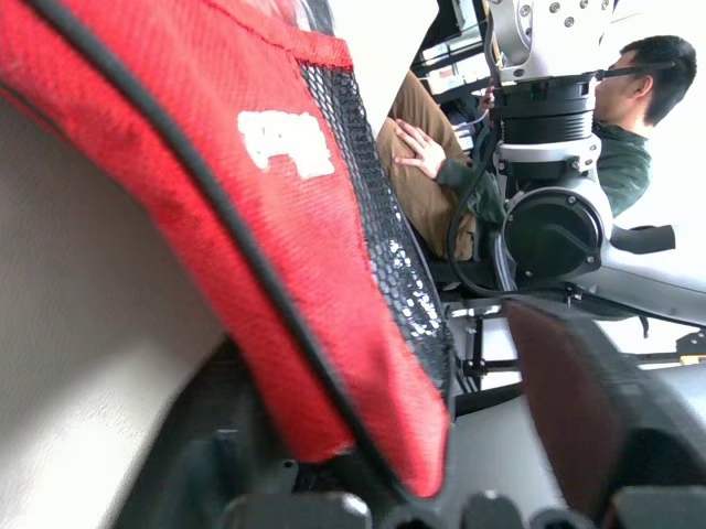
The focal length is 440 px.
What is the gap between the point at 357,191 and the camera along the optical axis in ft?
0.454

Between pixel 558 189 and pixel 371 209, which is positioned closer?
pixel 371 209

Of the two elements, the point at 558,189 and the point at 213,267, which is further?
the point at 558,189

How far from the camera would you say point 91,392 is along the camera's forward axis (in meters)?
0.123

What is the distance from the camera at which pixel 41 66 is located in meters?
0.063

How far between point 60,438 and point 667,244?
31.7cm

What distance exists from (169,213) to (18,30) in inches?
1.40

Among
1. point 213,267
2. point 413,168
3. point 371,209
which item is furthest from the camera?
point 413,168

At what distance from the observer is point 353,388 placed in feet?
0.223

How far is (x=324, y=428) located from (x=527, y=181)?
25.5cm

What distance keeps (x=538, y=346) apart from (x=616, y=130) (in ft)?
3.674

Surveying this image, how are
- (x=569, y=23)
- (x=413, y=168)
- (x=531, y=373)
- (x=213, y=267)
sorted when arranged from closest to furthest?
1. (x=213, y=267)
2. (x=531, y=373)
3. (x=569, y=23)
4. (x=413, y=168)

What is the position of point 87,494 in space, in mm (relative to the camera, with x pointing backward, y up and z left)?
(-119, -63, 73)

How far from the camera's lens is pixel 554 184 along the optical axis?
0.270 metres

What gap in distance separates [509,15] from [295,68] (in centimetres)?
19.3

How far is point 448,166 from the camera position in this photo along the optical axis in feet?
3.577

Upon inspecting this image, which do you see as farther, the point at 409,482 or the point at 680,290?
the point at 680,290

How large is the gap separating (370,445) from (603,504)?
1.45 inches

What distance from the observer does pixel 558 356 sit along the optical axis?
7.9 cm

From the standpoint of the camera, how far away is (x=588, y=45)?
237 millimetres

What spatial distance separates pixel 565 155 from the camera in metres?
0.261

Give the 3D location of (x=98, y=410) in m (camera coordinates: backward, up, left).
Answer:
(-0.124, -0.041, 0.073)

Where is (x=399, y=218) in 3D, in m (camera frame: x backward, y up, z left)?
(-0.157, 0.017, -0.017)
